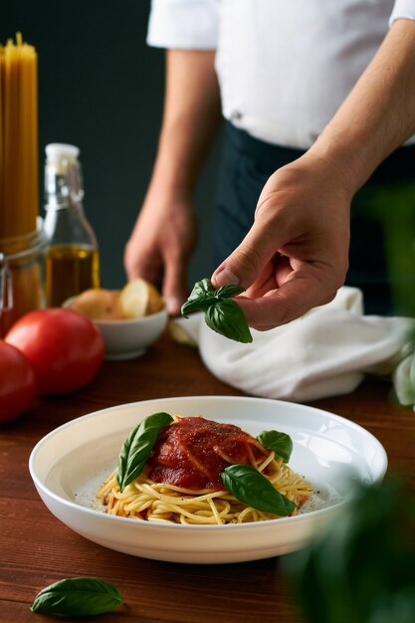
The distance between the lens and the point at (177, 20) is 1706mm.
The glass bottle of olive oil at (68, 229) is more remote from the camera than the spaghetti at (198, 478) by 453mm.
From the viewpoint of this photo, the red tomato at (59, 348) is 1274mm away.
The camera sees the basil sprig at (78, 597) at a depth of 899mm.
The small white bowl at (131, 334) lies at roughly 1373mm from the camera.
